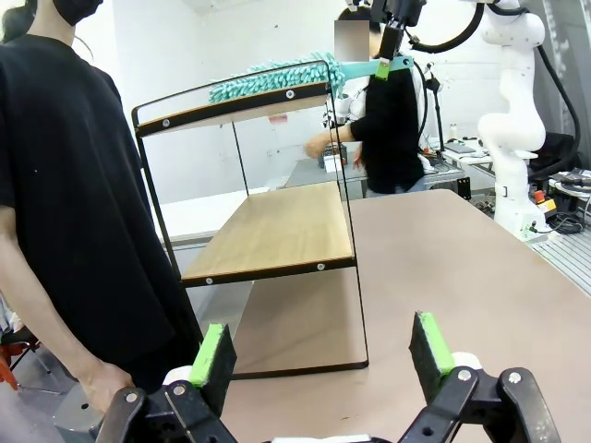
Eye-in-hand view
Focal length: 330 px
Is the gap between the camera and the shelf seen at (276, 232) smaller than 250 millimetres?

no

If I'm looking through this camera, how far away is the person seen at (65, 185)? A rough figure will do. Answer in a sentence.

In camera coordinates, the person seen at (65, 185) has a depth of 430 millimetres.

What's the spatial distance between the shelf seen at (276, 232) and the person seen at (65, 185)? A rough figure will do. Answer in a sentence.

Going straight from the shelf seen at (276, 232) to the person seen at (65, 185) covers 341 millimetres.

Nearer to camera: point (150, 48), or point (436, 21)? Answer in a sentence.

In the comparison between point (150, 48) and point (436, 21), the closer to the camera is point (150, 48).

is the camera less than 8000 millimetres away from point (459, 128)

yes

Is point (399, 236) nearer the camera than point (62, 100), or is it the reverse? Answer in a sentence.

In the depth comparison of point (399, 236) and point (62, 100), the closer one is point (62, 100).

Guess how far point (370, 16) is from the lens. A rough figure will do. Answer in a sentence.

Relative to the camera, point (370, 16) sits at a depth of 548 millimetres.

